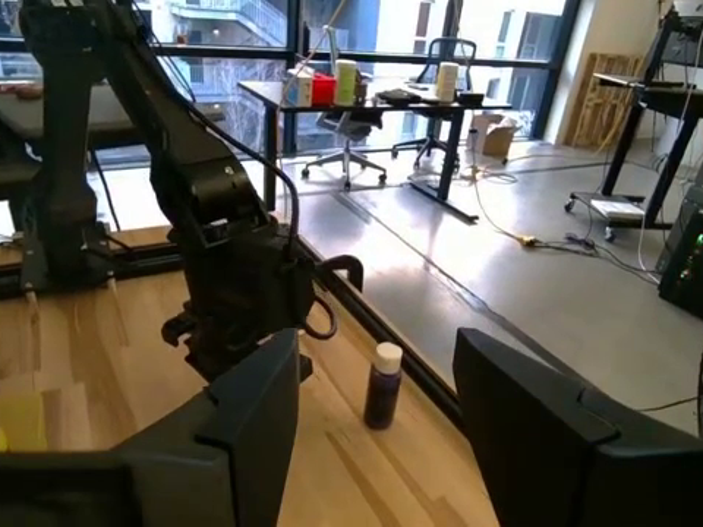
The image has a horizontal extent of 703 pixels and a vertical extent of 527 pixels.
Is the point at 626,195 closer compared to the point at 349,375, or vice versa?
the point at 349,375

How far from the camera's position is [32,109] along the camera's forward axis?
3.492 ft

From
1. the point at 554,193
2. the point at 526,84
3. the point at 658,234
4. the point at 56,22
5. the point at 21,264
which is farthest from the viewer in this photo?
the point at 526,84

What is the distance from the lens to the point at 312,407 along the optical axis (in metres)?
0.543

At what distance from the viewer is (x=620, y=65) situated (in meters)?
5.059

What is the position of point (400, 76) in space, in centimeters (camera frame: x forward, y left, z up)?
(425.0, -43.7, 167.5)

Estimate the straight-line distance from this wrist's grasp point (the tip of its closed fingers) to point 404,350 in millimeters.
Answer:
531

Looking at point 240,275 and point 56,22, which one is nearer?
point 240,275

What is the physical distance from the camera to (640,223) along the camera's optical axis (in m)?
3.285

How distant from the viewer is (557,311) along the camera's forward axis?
2.432 m

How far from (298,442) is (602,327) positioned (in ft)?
7.371

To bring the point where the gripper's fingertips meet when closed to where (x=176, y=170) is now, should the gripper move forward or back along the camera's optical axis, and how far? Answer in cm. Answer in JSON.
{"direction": "forward", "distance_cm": 27.0}

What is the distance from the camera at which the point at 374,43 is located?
4.087 m

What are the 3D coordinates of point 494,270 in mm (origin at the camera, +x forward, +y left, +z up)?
(2755, -821, -38)

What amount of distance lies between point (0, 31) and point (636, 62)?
18.846ft

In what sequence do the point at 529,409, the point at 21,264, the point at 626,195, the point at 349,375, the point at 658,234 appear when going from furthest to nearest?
the point at 626,195
the point at 658,234
the point at 21,264
the point at 349,375
the point at 529,409

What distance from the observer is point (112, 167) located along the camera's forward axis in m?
3.483

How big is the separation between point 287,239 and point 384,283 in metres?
2.120

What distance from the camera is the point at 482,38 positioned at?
183.70 inches

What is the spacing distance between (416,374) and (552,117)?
5.429 m

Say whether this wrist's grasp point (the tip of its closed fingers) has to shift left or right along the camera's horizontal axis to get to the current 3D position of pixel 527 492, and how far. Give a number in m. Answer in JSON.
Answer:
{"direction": "right", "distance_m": 0.020}

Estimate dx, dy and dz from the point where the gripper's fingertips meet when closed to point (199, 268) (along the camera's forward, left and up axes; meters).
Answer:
(0.300, 0.140, 0.014)

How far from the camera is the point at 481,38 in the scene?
4.658 meters

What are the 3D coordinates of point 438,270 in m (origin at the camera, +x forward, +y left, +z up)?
(2.690, -0.489, -0.037)

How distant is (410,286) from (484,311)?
0.392 metres

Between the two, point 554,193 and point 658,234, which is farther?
point 554,193

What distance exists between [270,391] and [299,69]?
8.570ft
